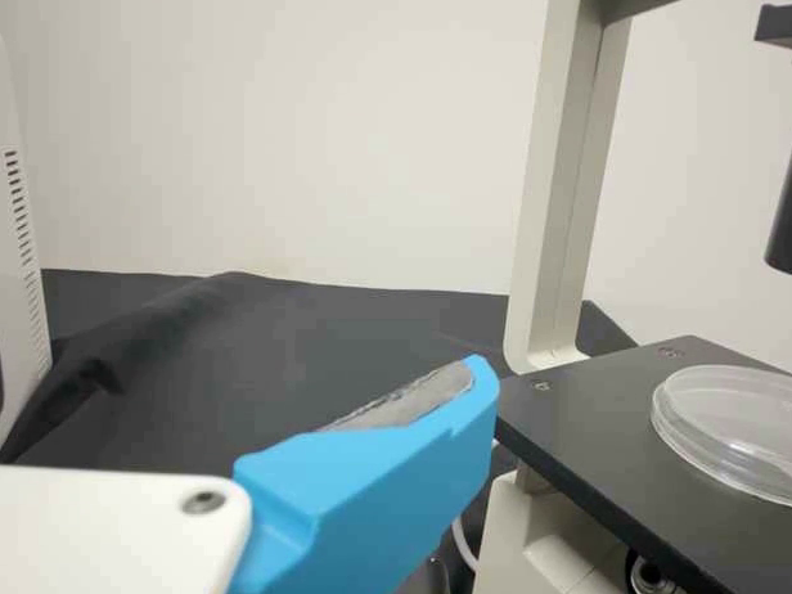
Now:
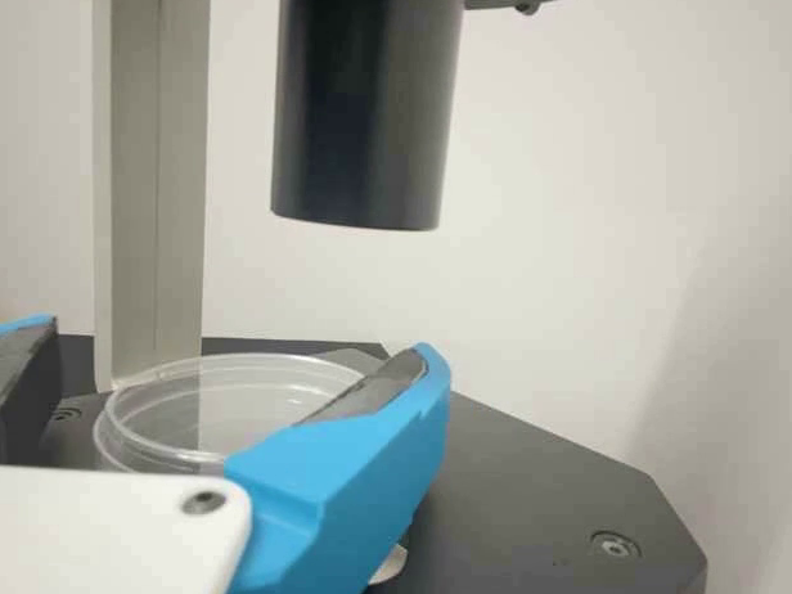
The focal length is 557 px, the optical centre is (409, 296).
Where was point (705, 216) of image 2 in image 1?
out of view
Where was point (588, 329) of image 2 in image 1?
out of view
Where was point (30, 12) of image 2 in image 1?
[336, 93]
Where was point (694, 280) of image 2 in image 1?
out of view
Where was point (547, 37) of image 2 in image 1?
out of view
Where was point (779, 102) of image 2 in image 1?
out of view
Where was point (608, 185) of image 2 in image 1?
out of view
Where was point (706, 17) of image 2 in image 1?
out of view
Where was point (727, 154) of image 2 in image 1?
out of view
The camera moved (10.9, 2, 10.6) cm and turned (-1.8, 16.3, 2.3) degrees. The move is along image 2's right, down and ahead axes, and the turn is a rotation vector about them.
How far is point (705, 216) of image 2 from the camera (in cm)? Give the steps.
Match in image 1: out of view, so can't triangulate
Depth: about 53.7 cm
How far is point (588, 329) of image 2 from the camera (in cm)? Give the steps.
Match in image 1: out of view, so can't triangulate
Depth: about 61.2 cm
